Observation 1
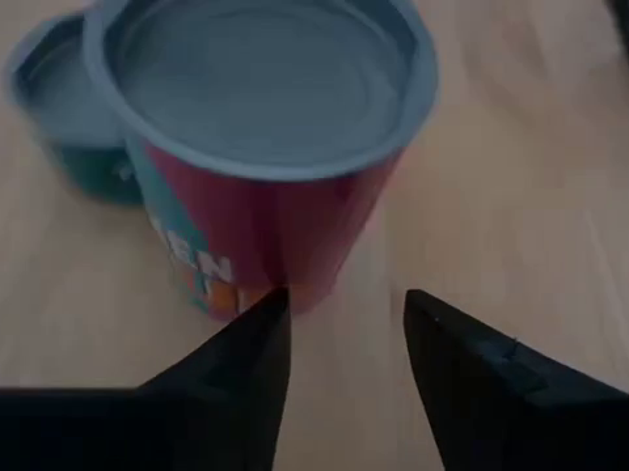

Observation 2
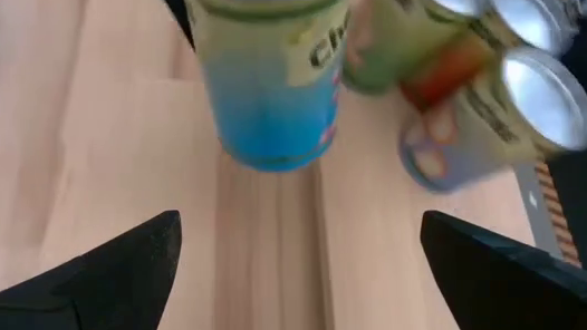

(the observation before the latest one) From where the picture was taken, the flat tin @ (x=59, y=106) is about 0.135 m away.
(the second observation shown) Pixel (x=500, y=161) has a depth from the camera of 0.245 m.
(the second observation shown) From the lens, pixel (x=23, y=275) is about 0.213 m away.
